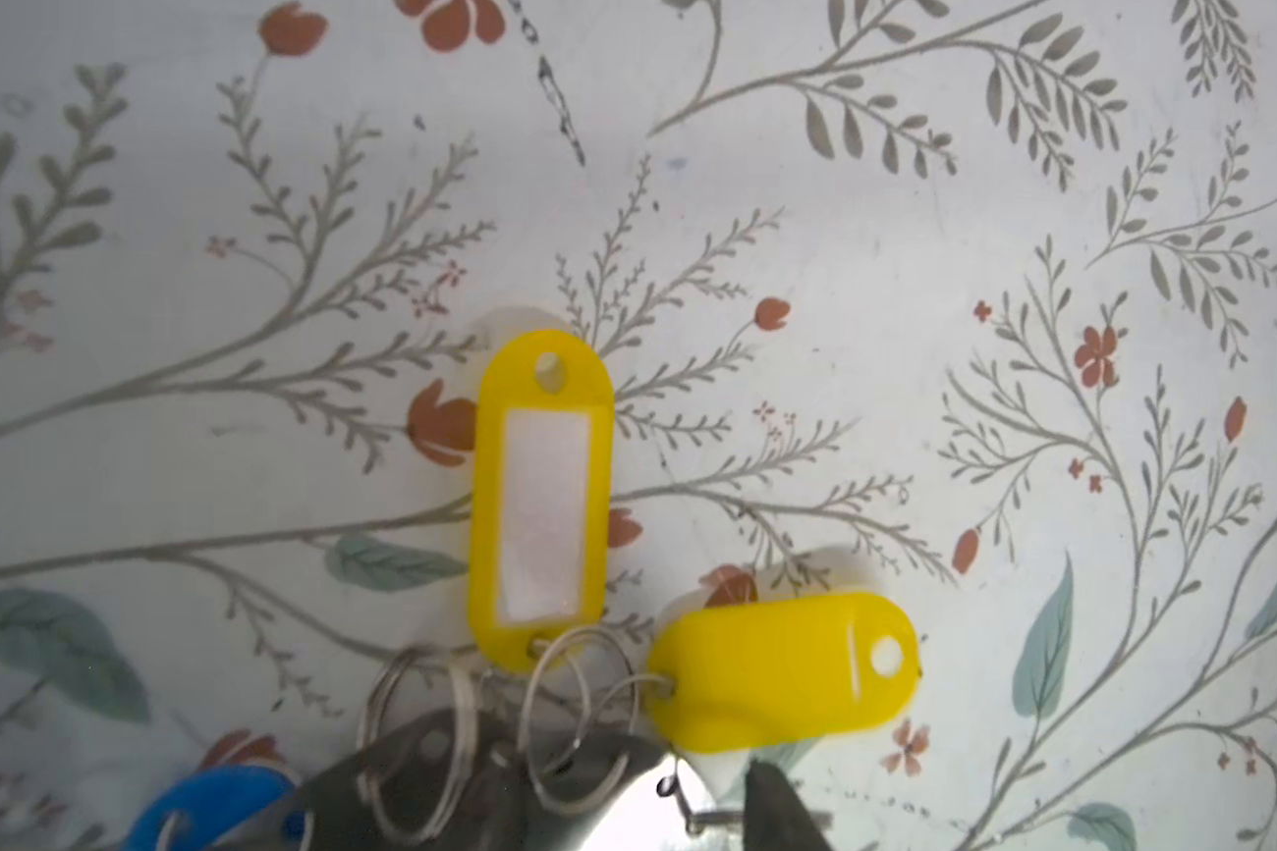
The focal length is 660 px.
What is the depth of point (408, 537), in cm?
9.9
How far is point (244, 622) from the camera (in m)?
0.092
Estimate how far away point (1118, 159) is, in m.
0.143
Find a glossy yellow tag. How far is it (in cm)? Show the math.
Pixel: (794, 669)
Edge pixels: (774, 603), (791, 740)
Size in the image = sqrt((791 - 774)^2 + (740 - 603)^2) = 138 px
Physical size ≈ 2.2 cm
Distance from the camera = focal length * physical size / size in the image = 660 * 2.2 / 138 = 10.5 cm
